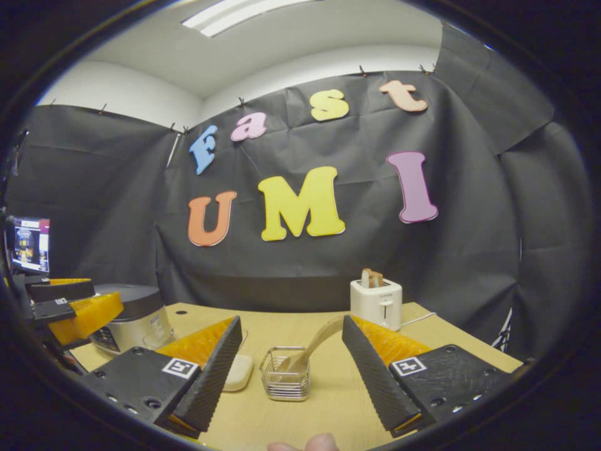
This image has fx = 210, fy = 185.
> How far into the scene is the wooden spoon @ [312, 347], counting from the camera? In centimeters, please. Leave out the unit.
25.0
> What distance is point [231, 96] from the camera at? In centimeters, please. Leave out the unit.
198.1
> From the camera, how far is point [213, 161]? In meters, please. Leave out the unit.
1.112
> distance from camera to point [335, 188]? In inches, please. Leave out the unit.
31.1
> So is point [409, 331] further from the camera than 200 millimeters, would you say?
yes
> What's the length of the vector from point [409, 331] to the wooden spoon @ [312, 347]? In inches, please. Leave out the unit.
15.5
